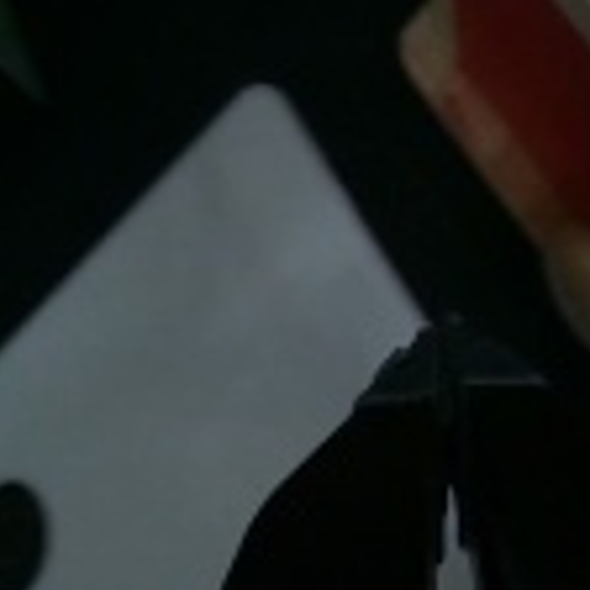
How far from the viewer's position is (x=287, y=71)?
21.5 cm

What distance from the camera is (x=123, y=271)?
21.6 cm

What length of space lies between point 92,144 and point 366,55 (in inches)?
2.90

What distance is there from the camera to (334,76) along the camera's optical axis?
0.21 m

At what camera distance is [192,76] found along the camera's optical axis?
22.1 centimetres

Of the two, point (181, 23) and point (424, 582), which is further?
point (181, 23)

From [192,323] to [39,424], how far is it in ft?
0.14

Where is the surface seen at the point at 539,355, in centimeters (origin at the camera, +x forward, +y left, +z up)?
(18.7, -5.7, -1.1)

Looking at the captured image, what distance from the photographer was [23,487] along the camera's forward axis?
0.21 m

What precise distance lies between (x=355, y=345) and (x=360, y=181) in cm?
3.1

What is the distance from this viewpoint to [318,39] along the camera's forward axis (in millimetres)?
214

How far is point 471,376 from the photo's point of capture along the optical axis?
11.6 centimetres

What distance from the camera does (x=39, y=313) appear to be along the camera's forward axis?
219 mm

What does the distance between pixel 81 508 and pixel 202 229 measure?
58mm

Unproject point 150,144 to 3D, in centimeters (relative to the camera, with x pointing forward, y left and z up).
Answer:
(22.0, 3.7, 2.9)

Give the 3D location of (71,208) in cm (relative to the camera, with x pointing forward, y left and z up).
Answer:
(22.2, 5.7, 1.7)

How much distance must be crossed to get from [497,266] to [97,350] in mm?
100

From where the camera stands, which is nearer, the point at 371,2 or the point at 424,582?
the point at 424,582

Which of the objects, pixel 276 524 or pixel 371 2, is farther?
pixel 371 2

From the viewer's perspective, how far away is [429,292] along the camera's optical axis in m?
0.20

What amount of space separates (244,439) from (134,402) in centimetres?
2.9
